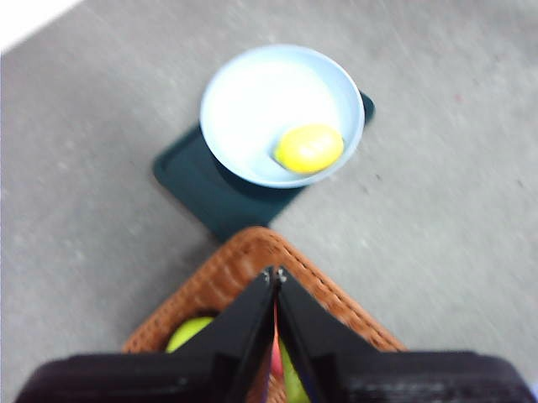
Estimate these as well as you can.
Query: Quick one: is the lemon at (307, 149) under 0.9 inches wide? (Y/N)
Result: N.
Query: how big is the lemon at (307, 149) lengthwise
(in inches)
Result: 3.2 inches.
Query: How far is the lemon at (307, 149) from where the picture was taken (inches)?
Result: 17.1 inches.
